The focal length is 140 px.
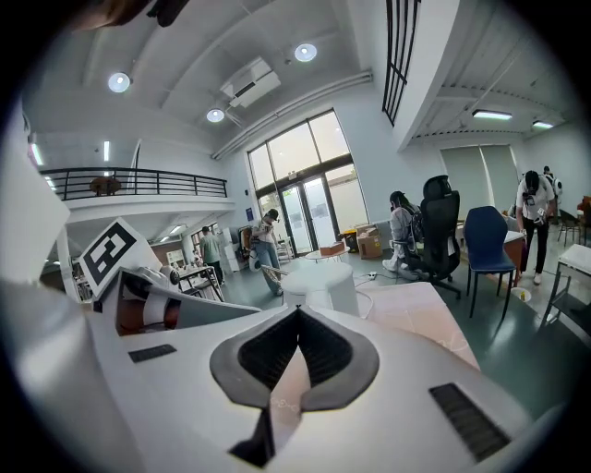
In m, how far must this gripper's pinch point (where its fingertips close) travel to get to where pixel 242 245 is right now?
4.972

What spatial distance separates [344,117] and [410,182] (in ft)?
8.448

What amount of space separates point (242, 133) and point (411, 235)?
17.928ft

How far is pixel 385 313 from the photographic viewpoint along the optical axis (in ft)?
1.270

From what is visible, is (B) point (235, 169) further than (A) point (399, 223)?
Yes

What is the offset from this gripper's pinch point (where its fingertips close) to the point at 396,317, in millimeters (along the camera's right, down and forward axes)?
(325, 209, 244)

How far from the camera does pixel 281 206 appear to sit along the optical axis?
466.9 cm

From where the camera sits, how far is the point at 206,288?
2175 millimetres

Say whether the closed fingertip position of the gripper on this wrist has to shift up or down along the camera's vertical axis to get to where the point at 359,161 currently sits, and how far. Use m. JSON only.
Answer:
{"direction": "up", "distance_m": 2.064}

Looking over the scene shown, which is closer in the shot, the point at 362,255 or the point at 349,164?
the point at 362,255

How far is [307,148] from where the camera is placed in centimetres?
407.0

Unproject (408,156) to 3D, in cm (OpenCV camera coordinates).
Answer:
(285.5, -200.8, 271.5)

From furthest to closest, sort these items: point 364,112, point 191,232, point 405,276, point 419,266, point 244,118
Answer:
1. point 191,232
2. point 244,118
3. point 364,112
4. point 405,276
5. point 419,266

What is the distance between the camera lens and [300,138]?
4.099 m

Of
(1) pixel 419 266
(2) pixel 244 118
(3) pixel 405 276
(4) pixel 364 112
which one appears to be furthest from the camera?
(2) pixel 244 118

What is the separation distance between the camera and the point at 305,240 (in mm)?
4568

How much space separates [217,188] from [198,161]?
1282mm

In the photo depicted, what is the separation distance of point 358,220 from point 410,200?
1505 millimetres

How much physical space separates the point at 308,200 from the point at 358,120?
2835 mm

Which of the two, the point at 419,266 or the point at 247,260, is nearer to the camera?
the point at 419,266

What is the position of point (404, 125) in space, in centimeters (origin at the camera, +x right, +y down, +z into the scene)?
(214.5, -220.3, 193.6)

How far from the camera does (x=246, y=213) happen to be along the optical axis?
500.2 centimetres

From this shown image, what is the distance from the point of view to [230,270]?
5115 millimetres

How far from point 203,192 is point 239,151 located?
2130mm

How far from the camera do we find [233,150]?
4708 millimetres

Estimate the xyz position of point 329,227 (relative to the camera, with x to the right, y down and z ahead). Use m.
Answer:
(1.003, -0.231, 4.240)

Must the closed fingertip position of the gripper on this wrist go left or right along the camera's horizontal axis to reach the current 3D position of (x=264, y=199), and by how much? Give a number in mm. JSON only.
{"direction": "left", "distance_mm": 1167}
